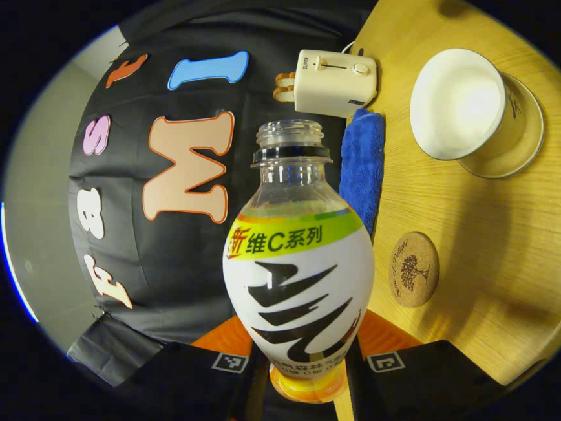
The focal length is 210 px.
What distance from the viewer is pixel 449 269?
0.507 ft

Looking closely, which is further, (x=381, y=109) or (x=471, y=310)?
(x=381, y=109)

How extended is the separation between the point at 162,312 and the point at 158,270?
275 mm

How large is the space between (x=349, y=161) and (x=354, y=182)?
2.66 inches

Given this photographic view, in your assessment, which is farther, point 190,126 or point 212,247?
point 212,247

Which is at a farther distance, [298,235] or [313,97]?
[313,97]

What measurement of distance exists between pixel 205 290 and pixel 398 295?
30.79 inches

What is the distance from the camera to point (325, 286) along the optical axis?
69 millimetres

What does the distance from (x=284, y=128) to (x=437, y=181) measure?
0.210 metres

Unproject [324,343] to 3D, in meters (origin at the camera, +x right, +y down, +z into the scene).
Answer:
(0.017, 0.066, 0.071)

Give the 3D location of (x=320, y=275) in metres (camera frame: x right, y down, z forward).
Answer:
(0.014, 0.026, 0.069)

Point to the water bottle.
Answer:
[298,284]

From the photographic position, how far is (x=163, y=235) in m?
0.727

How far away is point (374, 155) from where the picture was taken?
1.159 ft

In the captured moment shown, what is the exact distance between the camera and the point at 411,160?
0.838 feet

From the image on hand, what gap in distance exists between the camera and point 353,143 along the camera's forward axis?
43.1 cm

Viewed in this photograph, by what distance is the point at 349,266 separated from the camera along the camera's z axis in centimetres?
7.3

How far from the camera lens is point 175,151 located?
64.6 cm
